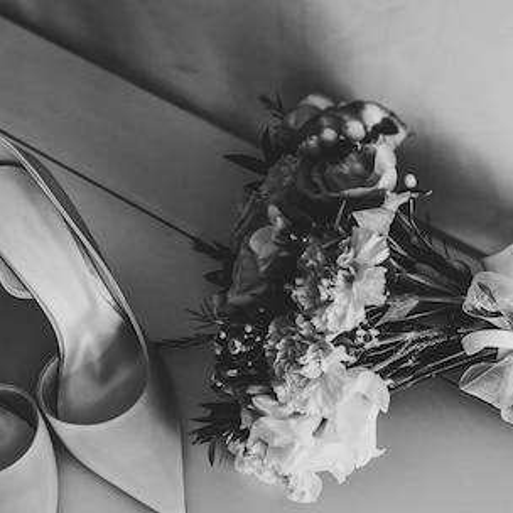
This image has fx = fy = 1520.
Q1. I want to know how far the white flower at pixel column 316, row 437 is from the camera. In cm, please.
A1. 83.1cm.

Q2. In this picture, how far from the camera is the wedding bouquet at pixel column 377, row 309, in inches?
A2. 32.8in.

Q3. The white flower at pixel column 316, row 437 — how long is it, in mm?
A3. 88mm.

